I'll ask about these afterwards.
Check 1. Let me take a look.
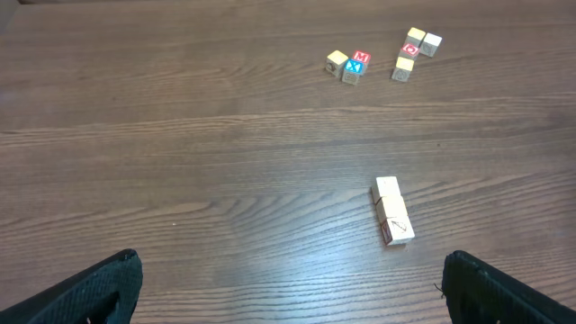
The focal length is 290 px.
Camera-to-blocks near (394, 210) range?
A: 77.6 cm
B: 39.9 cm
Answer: B
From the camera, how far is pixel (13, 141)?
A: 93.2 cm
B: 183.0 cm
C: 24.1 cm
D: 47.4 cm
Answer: D
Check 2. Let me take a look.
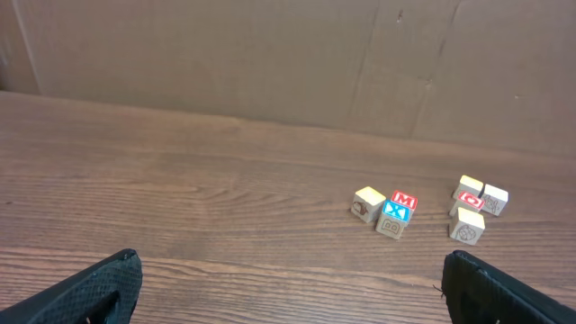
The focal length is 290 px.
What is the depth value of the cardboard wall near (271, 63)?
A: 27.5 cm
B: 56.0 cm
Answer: B
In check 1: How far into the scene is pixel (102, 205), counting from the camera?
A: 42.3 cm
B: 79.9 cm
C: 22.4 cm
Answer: A
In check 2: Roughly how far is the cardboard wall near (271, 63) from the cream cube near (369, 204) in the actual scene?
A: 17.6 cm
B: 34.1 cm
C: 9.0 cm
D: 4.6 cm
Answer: B
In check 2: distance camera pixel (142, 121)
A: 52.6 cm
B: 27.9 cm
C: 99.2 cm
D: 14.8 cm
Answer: A
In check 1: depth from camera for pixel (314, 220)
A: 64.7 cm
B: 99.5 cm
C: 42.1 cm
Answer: C
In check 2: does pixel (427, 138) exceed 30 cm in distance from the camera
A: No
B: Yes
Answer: B
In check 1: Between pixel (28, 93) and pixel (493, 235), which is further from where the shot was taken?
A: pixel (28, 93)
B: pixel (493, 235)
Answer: A
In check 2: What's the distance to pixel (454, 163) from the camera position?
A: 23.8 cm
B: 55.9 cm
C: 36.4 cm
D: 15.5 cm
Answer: B
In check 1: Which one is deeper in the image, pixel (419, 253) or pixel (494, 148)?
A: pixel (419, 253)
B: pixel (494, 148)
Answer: B
